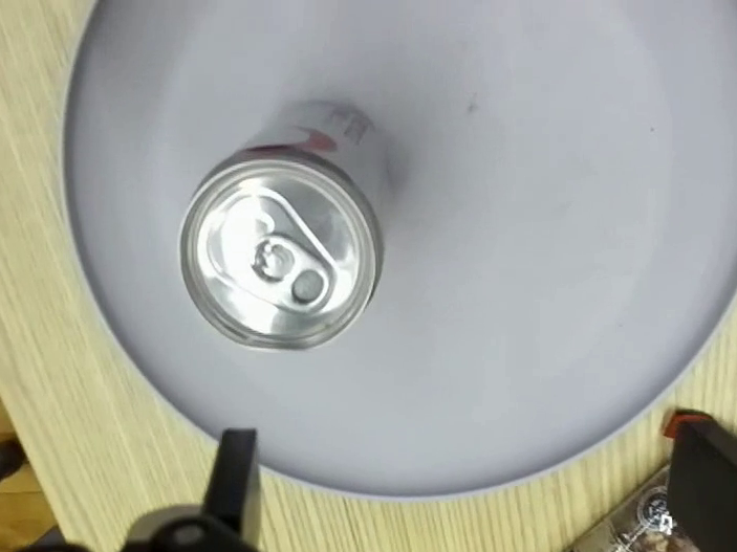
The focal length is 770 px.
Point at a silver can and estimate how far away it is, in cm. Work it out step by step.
Location: (279, 237)
Edge pixels: (185, 216), (379, 231)
Size in pixels = √((379 - 185)² + (231 - 216)²) = 195 px
Real size ≈ 5.2 cm
Depth = focal length × real size / size in pixels = 770 × 5.2 / 195 = 20.5 cm
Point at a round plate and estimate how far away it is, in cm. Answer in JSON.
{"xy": [572, 113], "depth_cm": 28.1}
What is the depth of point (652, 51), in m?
0.269
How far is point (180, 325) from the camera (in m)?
0.329
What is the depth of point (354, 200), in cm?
19.7
